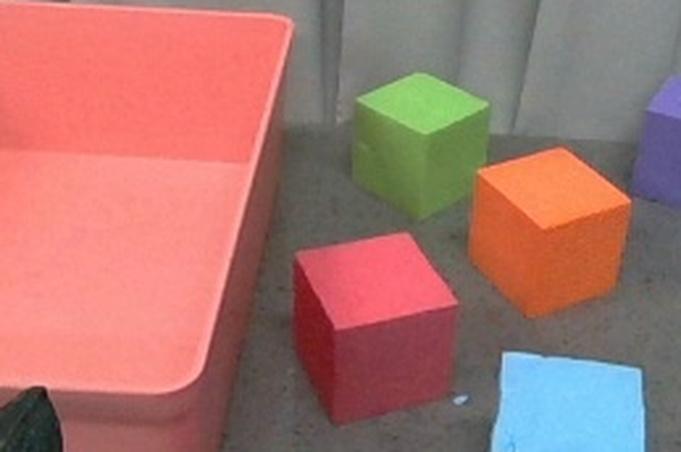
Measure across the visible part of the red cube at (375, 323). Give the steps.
Actual size ≈ 8.3 cm
Edge pixels: (359, 239), (393, 409)
Size in pixels = √((393 - 359)² + (409 - 239)²) = 173 px
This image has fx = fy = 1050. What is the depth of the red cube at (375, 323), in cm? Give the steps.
Distance = focal length × actual size / size in pixels = 1050 × 8.3 / 173 = 50.4 cm
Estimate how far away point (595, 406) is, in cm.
42.5
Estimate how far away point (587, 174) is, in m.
0.589
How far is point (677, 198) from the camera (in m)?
0.674
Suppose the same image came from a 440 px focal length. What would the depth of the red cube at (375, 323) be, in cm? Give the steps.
Distance = focal length × actual size / size in pixels = 440 × 8.3 / 173 = 21.1 cm
